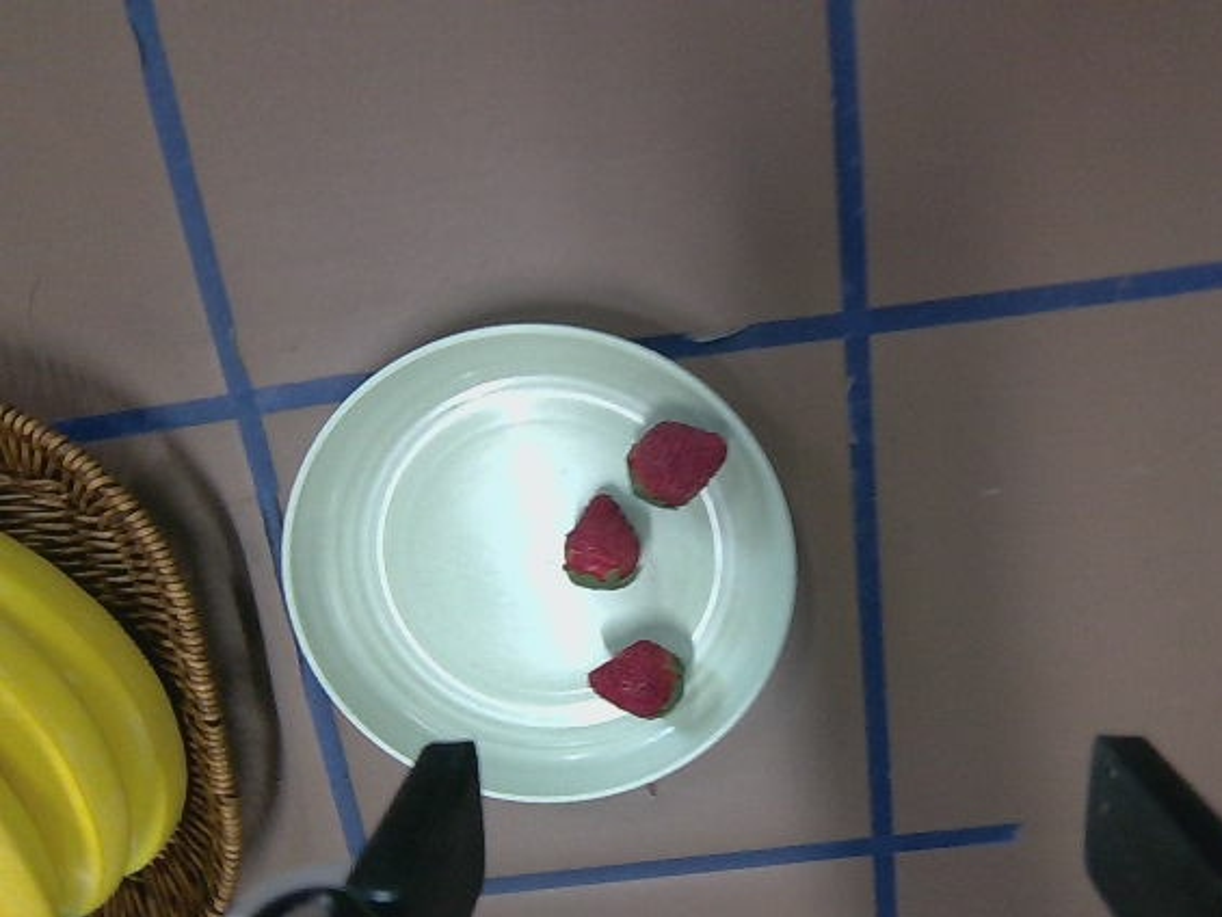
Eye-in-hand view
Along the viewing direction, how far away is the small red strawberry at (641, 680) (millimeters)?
399 mm
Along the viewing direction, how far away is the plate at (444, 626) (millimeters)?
413 mm
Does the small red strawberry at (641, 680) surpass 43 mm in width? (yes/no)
no
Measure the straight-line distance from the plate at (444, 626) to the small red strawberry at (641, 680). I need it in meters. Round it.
0.08 m
